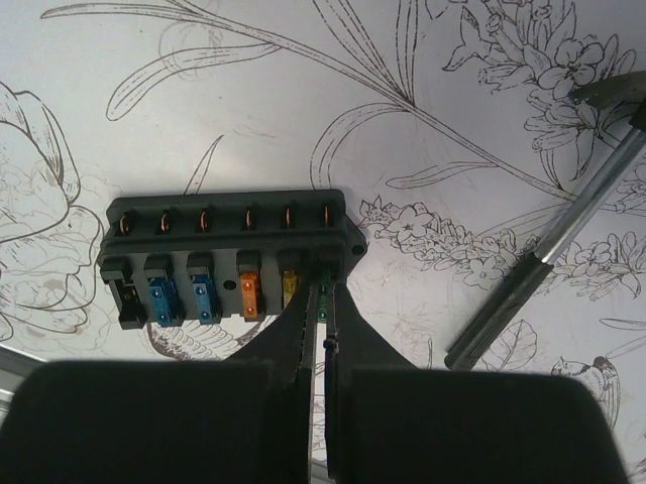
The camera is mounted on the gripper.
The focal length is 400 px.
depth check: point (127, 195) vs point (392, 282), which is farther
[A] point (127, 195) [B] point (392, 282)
[B] point (392, 282)

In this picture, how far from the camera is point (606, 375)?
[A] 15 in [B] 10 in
[B] 10 in

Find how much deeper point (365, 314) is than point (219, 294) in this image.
2 in

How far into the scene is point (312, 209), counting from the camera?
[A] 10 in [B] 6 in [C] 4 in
[B] 6 in

